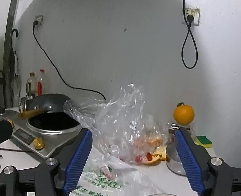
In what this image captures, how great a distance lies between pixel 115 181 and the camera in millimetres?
433

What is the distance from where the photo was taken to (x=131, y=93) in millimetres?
553

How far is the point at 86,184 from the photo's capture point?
0.42 m

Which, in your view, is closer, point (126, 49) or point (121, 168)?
point (121, 168)

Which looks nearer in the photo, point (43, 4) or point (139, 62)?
point (139, 62)

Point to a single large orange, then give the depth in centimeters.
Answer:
[184, 114], 62.6 centimeters

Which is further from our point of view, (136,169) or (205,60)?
(205,60)

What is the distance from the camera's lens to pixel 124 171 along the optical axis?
1.499 feet

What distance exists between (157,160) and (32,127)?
1.636ft

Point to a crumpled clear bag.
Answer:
(120,123)

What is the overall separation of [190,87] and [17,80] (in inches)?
47.28

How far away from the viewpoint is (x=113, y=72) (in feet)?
2.71

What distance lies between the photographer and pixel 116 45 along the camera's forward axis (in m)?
0.79

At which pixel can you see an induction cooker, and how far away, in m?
(41,141), 0.466 m

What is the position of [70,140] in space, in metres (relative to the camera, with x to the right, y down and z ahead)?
(-0.185, 0.158, 0.552)

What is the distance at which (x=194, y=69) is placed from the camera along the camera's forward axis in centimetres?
69.3

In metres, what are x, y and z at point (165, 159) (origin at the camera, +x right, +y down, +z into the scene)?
(0.174, 0.244, 0.572)

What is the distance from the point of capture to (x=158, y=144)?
0.62 m

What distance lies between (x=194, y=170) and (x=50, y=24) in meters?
1.10

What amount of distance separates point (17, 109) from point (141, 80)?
875 mm

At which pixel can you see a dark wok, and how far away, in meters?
(57, 102), 0.698 meters
